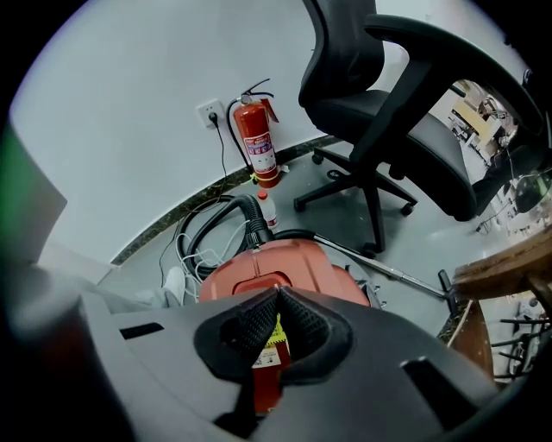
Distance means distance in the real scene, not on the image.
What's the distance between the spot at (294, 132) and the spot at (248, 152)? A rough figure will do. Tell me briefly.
It comes to 331 mm.
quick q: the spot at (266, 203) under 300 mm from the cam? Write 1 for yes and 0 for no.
0
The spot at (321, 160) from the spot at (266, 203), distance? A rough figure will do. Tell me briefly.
Straight line: 550 mm.
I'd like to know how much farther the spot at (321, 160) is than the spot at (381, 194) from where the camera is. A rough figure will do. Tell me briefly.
That's about 127 mm.
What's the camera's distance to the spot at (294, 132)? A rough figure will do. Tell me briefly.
About 671 mm.
